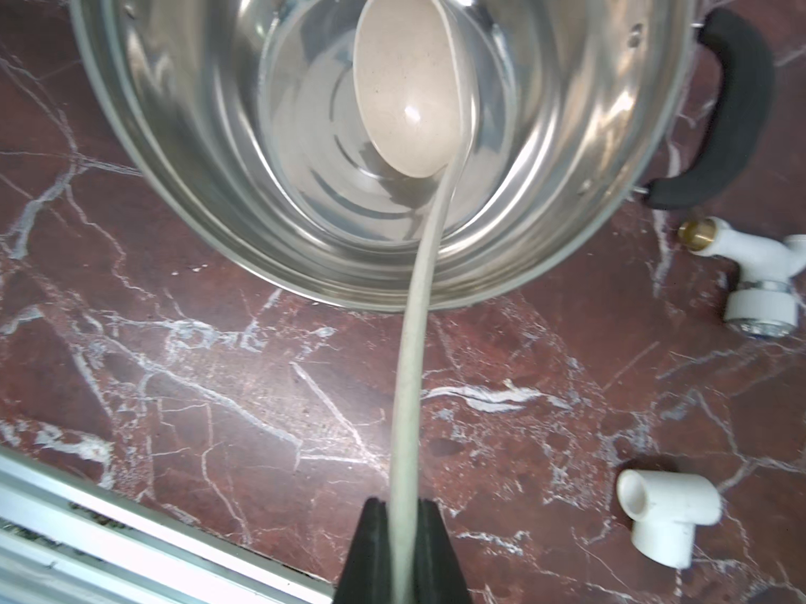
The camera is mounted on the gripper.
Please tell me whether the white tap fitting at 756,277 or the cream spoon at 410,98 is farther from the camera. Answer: the white tap fitting
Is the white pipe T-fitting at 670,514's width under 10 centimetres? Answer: yes
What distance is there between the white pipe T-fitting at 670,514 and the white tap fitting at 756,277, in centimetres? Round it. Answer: 18 centimetres
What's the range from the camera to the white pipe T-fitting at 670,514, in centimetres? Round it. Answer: 27 centimetres
